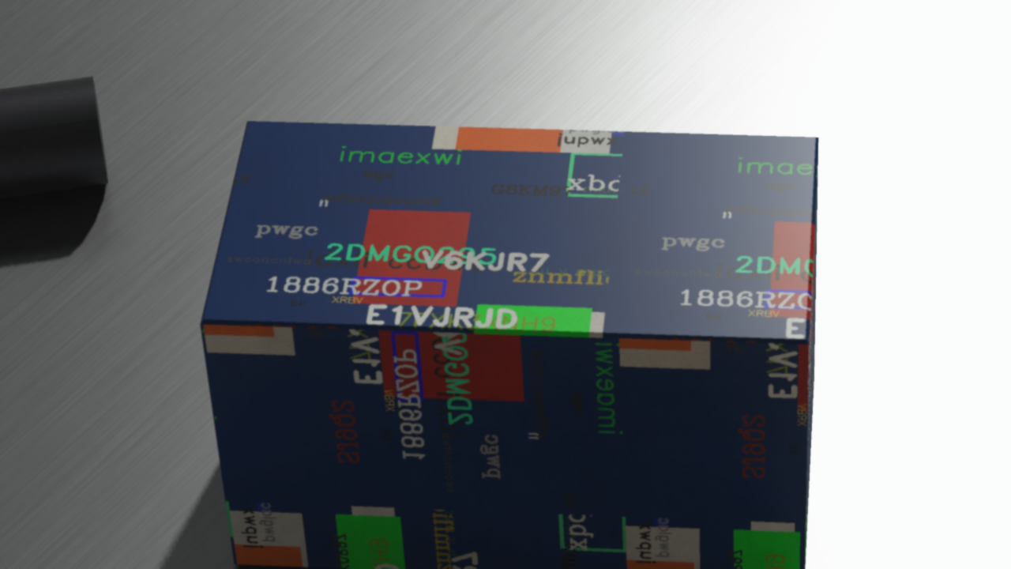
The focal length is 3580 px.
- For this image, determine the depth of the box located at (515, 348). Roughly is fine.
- 74 cm
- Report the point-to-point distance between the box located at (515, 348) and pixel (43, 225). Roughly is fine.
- 19 cm
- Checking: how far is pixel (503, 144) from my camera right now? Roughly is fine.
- 78 cm
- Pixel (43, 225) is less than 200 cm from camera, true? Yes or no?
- yes
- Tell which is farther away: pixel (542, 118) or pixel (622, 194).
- pixel (542, 118)
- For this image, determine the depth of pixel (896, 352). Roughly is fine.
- 84 cm
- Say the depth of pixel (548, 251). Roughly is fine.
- 76 cm
